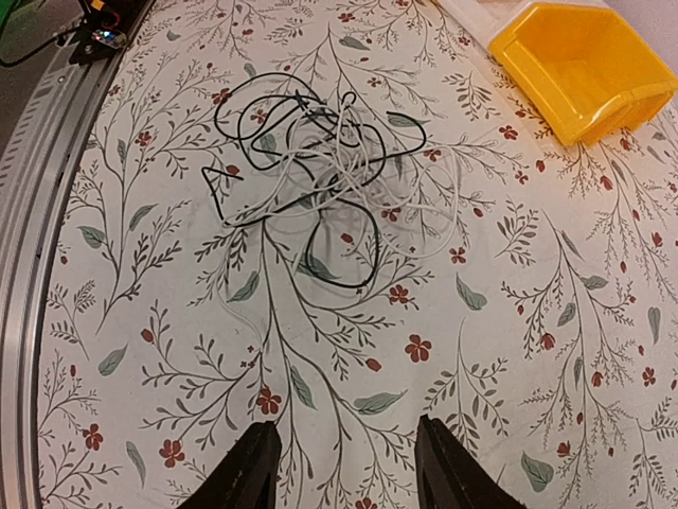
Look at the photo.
Looking through the wrist camera, the vertical separation between the gripper's forward line and the metal edge rail located at (38, 164) is 5.4 cm up.
The lateral and vertical move bringing the gripper in line with the yellow bin located at (591, 76) is 28.7 cm right and 13.6 cm up.
